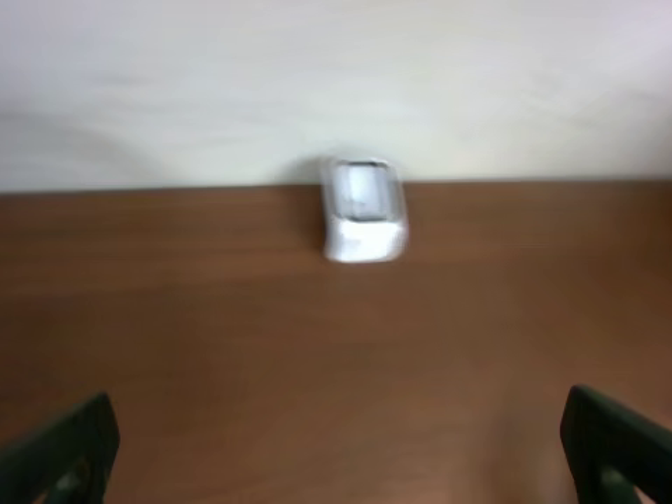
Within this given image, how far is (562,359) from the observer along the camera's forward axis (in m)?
0.617

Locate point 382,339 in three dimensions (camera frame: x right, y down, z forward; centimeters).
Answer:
(6.0, 11.1, 57.8)

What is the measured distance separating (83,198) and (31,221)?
2.62 inches

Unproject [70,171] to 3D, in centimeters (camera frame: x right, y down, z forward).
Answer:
(-33.0, -10.0, 56.8)

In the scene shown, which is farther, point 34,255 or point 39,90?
point 34,255

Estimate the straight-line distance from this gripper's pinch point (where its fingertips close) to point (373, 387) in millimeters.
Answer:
466

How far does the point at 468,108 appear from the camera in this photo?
628mm

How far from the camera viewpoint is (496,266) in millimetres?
685

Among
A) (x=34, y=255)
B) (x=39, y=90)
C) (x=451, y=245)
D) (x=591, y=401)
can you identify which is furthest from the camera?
(x=451, y=245)

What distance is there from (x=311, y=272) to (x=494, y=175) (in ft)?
1.259

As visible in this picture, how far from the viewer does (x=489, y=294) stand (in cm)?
65.3

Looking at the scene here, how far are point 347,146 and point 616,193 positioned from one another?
554 mm

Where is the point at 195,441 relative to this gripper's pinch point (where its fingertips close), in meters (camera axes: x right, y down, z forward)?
(-0.146, 0.162, 0.375)

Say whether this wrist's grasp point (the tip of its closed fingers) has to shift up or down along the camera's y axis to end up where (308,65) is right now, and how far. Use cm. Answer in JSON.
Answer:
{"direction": "up", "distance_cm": 24.6}

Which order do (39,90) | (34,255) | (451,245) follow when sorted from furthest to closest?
(451,245), (34,255), (39,90)

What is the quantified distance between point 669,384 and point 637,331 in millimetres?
82

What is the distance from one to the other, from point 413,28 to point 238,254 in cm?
34.7

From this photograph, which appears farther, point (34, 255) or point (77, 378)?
point (34, 255)

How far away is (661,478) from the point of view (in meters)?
0.065

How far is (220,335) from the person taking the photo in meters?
0.539

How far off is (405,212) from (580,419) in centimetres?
63.2

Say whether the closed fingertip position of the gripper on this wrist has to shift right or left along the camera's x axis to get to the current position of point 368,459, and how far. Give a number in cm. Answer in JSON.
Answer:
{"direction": "right", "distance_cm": 3.6}

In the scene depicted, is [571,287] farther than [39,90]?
Yes

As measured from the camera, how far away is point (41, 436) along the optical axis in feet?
0.238

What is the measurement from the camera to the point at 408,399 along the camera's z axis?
1.775ft

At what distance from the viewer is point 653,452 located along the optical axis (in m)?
0.069

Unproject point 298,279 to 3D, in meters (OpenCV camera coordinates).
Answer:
(-0.048, 0.036, 0.602)
